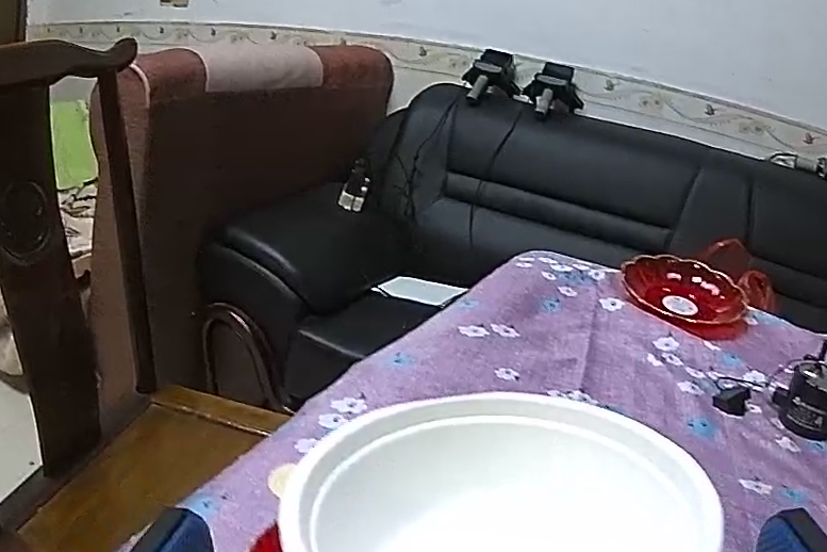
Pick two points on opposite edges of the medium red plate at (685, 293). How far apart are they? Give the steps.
Actual size ≈ 16.6 cm
Opposite edges: (623, 266), (745, 318)
Apparent size = √((745 - 623)² + (318 - 266)²) = 133 px
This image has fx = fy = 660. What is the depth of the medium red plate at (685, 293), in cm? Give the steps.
Depth = focal length · actual size / apparent size = 660 · 16.6 / 133 = 82.4 cm
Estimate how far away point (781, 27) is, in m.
1.565
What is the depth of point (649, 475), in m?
0.248
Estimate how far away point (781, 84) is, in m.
1.622
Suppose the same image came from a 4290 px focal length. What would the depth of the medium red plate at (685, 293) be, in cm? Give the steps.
Depth = focal length · actual size / apparent size = 4290 · 16.6 / 133 = 535.4 cm
